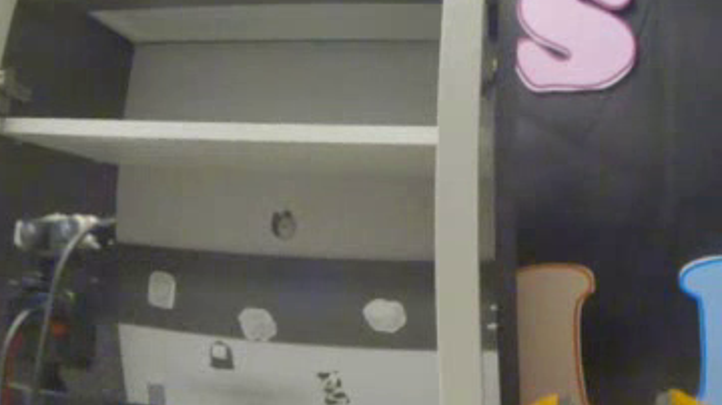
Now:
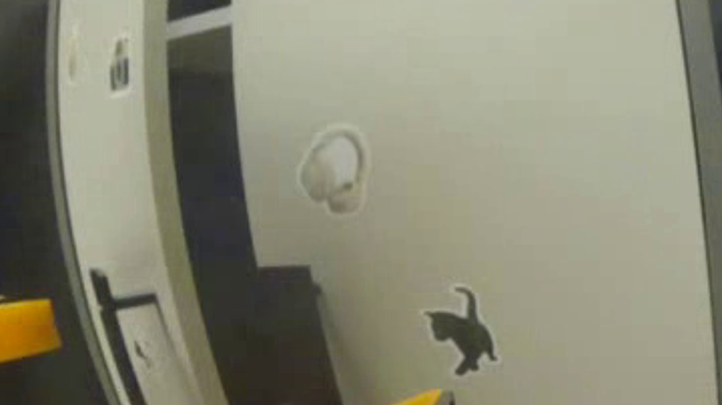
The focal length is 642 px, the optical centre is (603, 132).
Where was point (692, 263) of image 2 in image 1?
[486, 393]
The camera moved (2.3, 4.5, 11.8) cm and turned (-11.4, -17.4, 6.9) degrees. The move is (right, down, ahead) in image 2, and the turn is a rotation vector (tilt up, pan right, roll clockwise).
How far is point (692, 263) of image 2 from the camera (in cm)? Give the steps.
Same point in image 1: (486, 393)
Lens distortion: too large to triangulate
Depth ~ 34.0 cm
